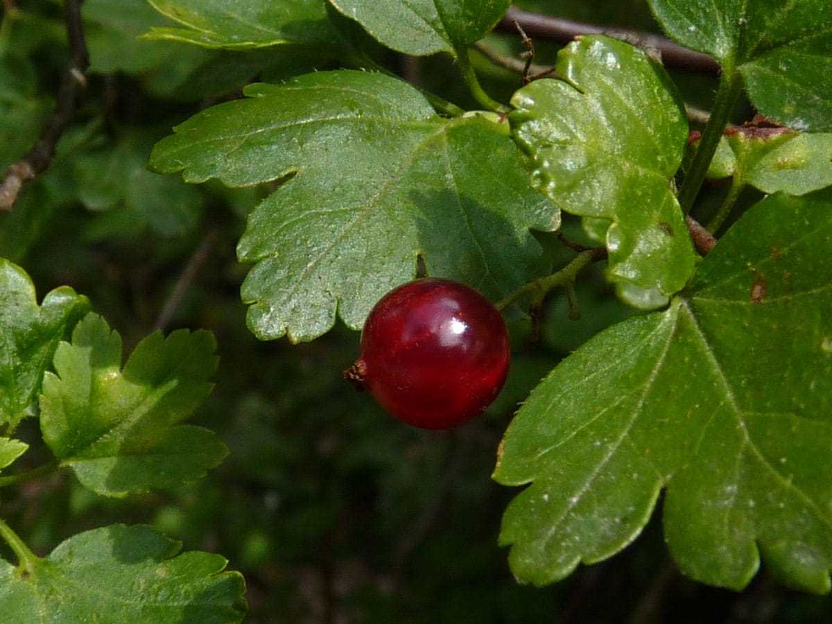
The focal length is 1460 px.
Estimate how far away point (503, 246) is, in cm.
9.4
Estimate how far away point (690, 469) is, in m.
0.08
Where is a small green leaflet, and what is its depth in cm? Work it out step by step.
Position in the image: (363, 197)
Opposite edges: (150, 163), (557, 227)
Span in the image = √((557 - 150)² + (227 - 163)²) = 412 px
True span ≈ 2.7 cm
Distance = focal length · true span / span in the image = 1460 · 2.7 / 412 = 9.6 cm
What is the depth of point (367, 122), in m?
0.10
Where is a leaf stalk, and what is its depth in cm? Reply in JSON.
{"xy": [711, 136], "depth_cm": 9.0}
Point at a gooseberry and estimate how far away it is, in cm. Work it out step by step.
Position in the image: (432, 353)
Opposite edges: (344, 371), (507, 340)
Span in the image = √((507 - 344)² + (371 - 340)²) = 166 px
True span ≈ 1.0 cm
Distance = focal length · true span / span in the image = 1460 · 1.0 / 166 = 8.8 cm
